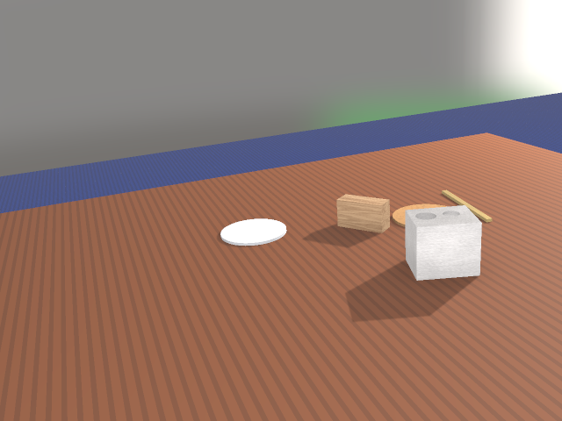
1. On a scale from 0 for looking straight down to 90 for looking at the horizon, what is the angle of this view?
71°
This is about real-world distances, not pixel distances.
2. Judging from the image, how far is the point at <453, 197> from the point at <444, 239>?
0.291 m
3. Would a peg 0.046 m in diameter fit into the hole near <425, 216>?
no
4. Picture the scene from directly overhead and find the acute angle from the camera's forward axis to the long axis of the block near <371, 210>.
55°
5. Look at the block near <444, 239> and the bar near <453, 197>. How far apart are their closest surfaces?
0.124 m
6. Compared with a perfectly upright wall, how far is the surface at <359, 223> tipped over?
0°
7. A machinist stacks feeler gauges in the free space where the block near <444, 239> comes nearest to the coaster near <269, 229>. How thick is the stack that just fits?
0.193 m
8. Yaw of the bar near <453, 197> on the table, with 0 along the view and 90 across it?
10°
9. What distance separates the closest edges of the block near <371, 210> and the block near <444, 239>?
0.096 m
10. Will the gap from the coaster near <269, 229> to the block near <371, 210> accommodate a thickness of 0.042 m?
yes
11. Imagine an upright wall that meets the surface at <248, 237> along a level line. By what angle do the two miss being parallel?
90°
